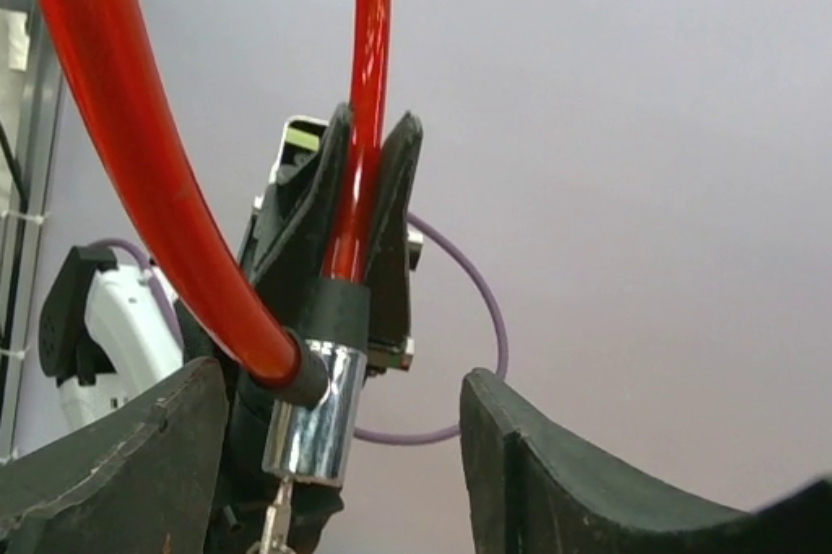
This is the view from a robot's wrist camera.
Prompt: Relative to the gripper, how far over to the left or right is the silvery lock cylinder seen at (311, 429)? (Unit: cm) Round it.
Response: 1cm to the left

